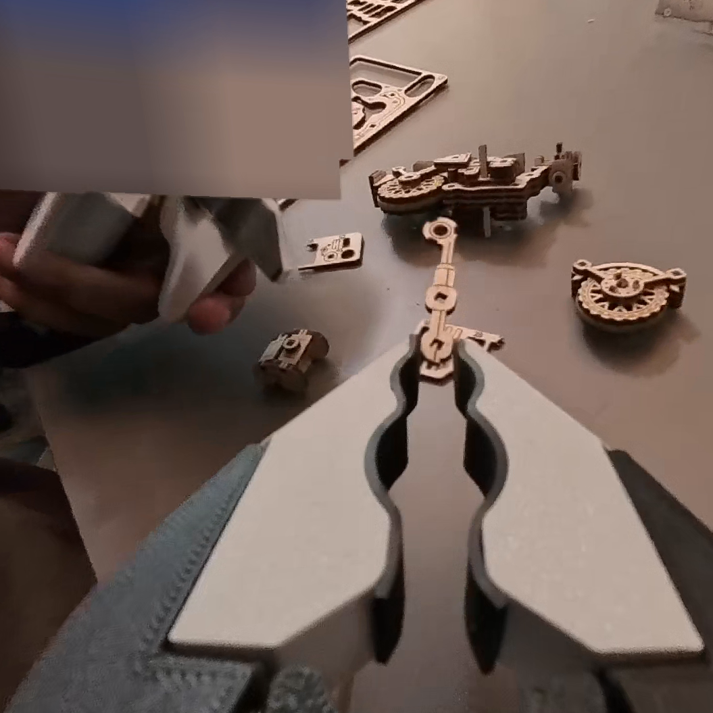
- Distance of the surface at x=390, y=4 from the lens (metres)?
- 0.481 metres
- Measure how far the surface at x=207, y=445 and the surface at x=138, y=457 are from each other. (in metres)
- 0.029 metres
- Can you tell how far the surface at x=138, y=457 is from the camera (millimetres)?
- 238 millimetres
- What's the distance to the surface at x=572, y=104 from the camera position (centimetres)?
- 32.5 centimetres
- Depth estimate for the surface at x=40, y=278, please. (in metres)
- 0.224 metres
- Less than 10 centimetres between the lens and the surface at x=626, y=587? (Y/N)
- Y
